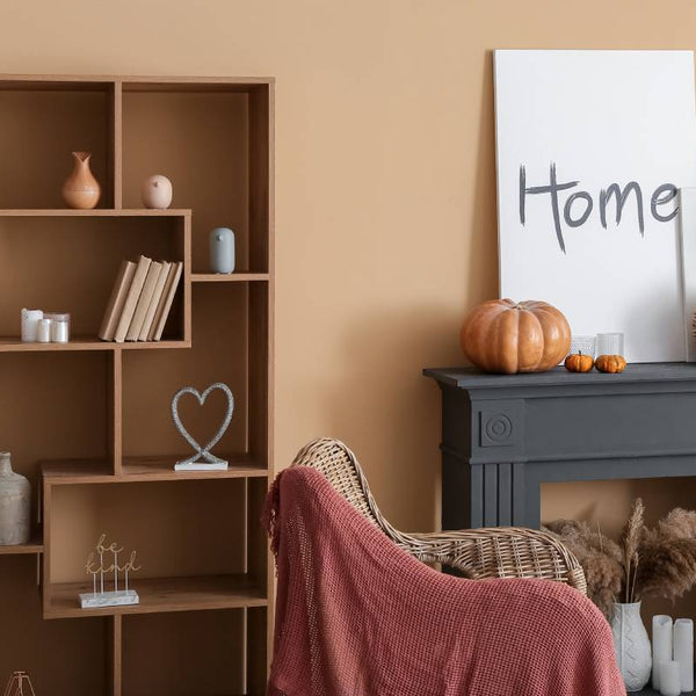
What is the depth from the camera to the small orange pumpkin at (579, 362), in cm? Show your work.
Opposite edges: (564, 362), (594, 362)
Real size parallel to the image plane ≈ 8.5 cm
Apparent size = 594 - 564 = 30 px
Focal length ≈ 1240 px
Distance from the camera = focal length × real size / apparent size = 1240 × 8.5 / 30 = 351.3 cm
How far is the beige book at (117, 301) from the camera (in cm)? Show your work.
Opposite edges: (129, 260), (104, 341)
Real size parallel to the image plane ≈ 22.1 cm
Apparent size = √((129 - 104)² + (341 - 260)²) = 85 px
Distance from the camera = focal length × real size / apparent size = 1240 × 22.1 / 85 = 322.4 cm
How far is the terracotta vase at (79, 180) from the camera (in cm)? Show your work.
Opposite edges: (81, 151), (81, 209)
Real size parallel to the image plane ≈ 15.2 cm
Apparent size = 209 - 151 = 58 px
Distance from the camera = focal length × real size / apparent size = 1240 × 15.2 / 58 = 325.0 cm
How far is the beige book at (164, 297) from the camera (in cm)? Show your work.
Opposite edges: (177, 262), (151, 341)
Real size parallel to the image plane ≈ 21.9 cm
Apparent size = √((177 - 151)² + (341 - 262)²) = 83 px
Distance from the camera = focal length × real size / apparent size = 1240 × 21.9 / 83 = 327.2 cm
